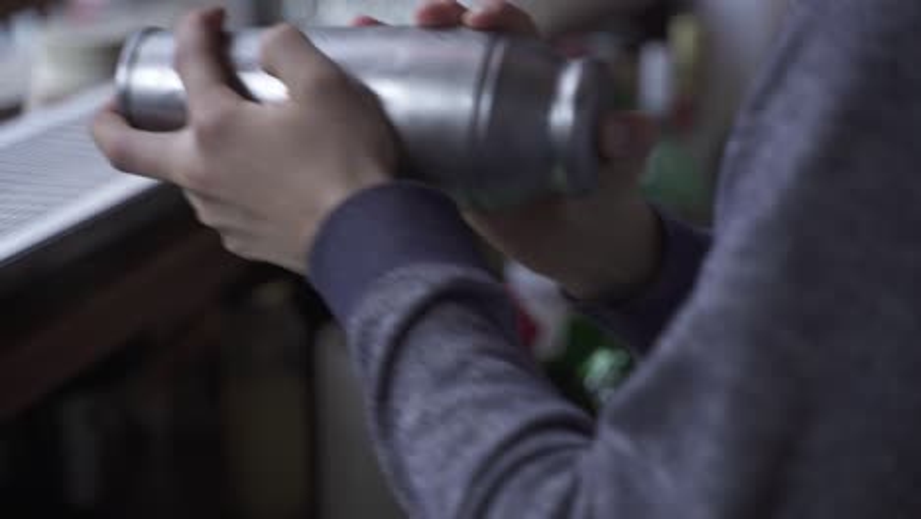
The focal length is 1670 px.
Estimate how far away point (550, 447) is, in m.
0.768
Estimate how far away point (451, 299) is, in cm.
77.9
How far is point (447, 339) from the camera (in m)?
0.773
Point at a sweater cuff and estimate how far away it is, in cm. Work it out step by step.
Location: (386, 240)
Edge pixels: (309, 270), (459, 215)
Apparent size = √((459 - 309)² + (270 - 215)²) = 160 px
Real size ≈ 7.5 cm
Distance from the camera = focal length · real size / apparent size = 1670 · 7.5 / 160 = 78.3 cm
